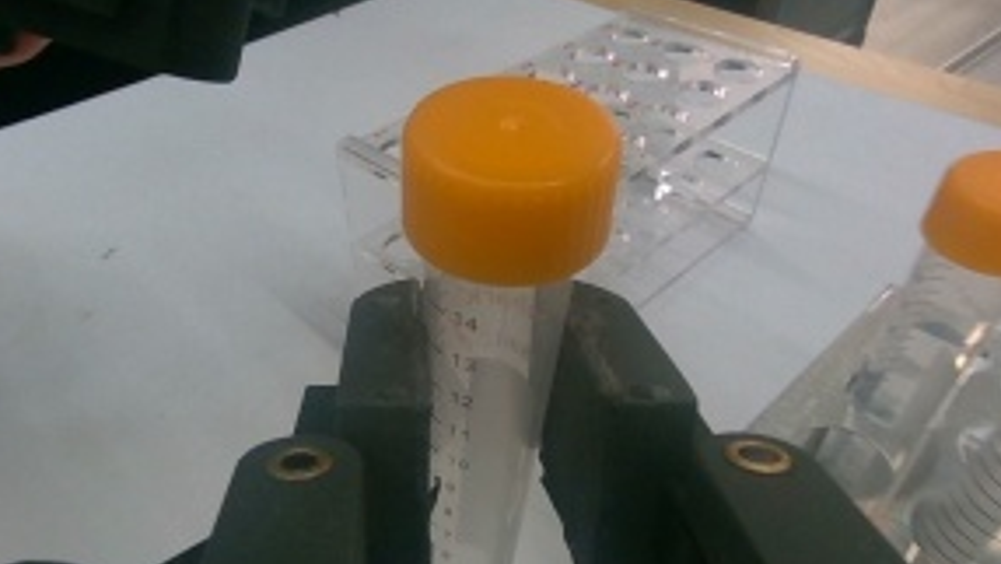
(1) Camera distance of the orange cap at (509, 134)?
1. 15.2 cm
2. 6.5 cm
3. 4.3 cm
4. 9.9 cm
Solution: 2. 6.5 cm
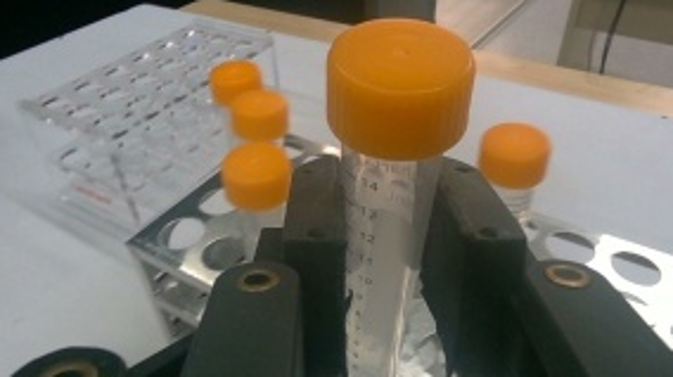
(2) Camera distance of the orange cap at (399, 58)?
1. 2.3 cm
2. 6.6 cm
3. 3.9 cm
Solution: 2. 6.6 cm
